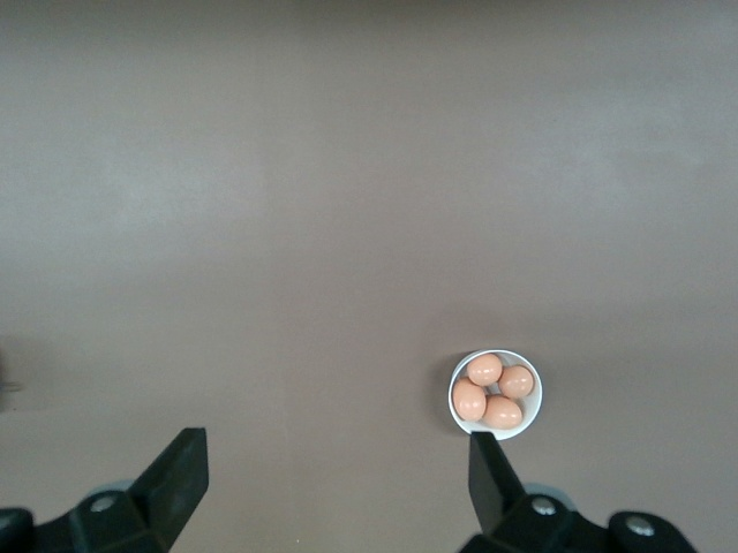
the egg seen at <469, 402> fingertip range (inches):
16.9
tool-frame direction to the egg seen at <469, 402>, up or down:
down
